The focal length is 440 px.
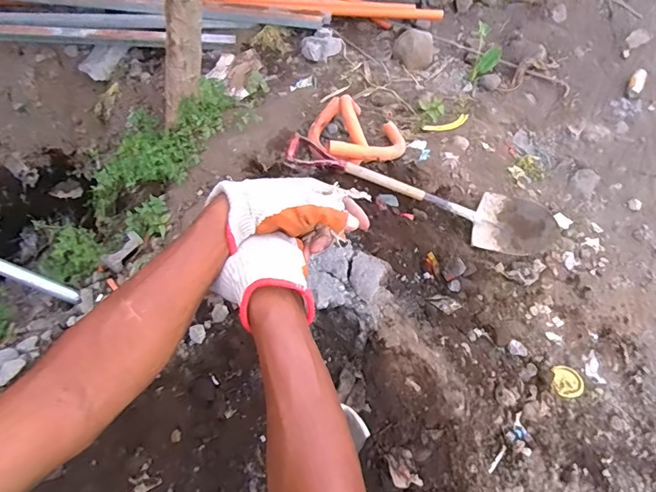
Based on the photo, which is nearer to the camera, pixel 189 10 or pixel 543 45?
pixel 189 10

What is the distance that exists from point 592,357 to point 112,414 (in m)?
1.493

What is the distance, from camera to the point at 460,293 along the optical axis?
150.9cm

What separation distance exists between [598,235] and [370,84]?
122.5 centimetres

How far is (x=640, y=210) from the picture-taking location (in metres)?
1.802

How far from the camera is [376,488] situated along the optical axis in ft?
3.904

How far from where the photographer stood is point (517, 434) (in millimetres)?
1272

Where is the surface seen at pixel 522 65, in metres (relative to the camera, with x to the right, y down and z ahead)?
(0.996, -0.927, 2.259)

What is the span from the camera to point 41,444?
31.2 centimetres

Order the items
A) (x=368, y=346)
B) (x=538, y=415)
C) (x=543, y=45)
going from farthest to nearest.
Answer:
1. (x=543, y=45)
2. (x=538, y=415)
3. (x=368, y=346)

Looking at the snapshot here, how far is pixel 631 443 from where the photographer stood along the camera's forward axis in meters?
1.268

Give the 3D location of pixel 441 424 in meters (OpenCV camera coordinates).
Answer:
(0.312, 0.488, 1.217)

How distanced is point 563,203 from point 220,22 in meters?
1.944

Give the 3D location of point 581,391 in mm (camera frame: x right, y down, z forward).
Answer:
(768, 443, 1345)

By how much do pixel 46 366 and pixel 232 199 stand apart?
0.674 ft

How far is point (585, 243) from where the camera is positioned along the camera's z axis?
1703mm

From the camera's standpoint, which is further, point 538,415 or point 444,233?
point 444,233

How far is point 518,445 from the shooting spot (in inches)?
49.53

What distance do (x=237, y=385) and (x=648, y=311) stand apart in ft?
4.630

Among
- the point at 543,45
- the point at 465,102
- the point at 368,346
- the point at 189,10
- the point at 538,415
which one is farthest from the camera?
the point at 543,45

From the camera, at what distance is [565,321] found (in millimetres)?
1504

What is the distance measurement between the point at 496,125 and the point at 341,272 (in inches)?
49.46

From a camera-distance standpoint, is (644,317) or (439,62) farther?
(439,62)
